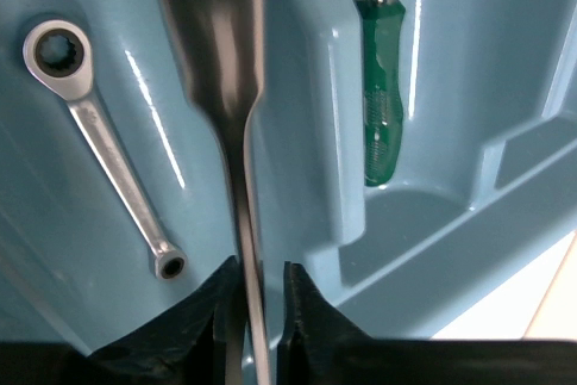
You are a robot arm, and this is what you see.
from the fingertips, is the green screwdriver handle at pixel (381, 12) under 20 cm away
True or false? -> true
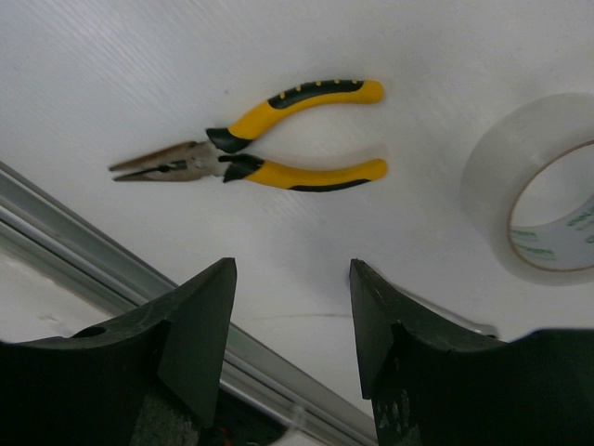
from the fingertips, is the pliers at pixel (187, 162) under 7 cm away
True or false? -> false
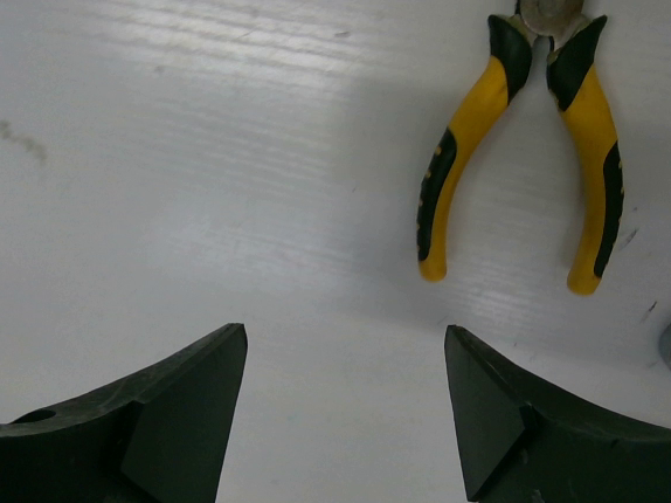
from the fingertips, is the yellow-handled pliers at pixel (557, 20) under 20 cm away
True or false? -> true
